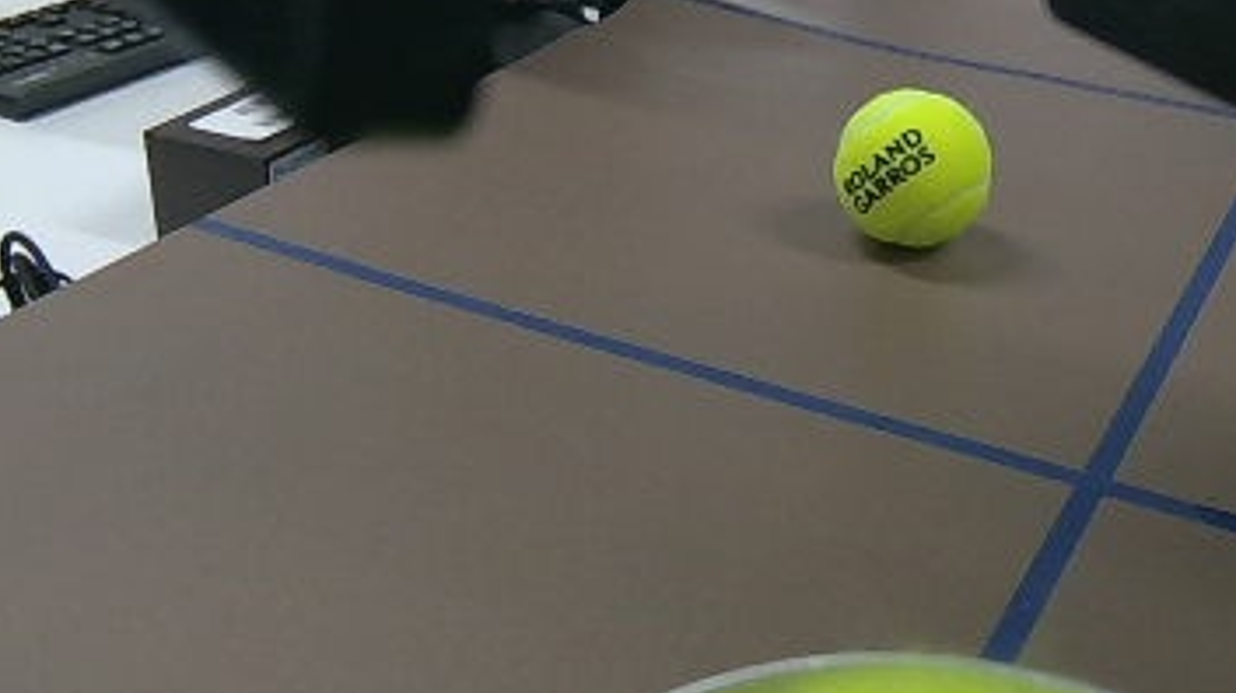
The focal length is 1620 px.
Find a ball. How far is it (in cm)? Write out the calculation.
Pixel: (915, 148)
Edges: (837, 149), (990, 187)
Apparent size = √((990 - 837)² + (187 - 149)²) = 158 px
Physical size ≈ 6.8 cm
Depth = focal length × physical size / apparent size = 1620 × 6.8 / 158 = 69.7 cm
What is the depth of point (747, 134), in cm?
82.7
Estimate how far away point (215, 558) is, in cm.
49.4
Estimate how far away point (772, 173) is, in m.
0.783
